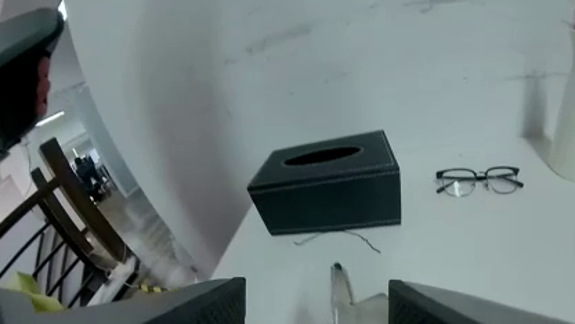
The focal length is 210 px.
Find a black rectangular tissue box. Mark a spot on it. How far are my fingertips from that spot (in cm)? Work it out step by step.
Where the fingertips would meet: at (296, 278), depth ≈ 10.7 cm
Black rectangular tissue box: at (329, 186), depth ≈ 25.7 cm
Ahead = object depth - fingertip depth = 25.7 - 10.7 = 15.0 cm
Right of the fingertips ≈ 3.2 cm
Down from the fingertips ≈ -4.5 cm
Straight-line distance = sqrt(ahead^2 + right^2 + down^2) = sqrt(15.0^2 + 3.2^2 + (-4.5)^2) = 16.0 cm
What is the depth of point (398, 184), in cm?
24.0
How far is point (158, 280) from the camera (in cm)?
142.9
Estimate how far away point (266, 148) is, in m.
0.504
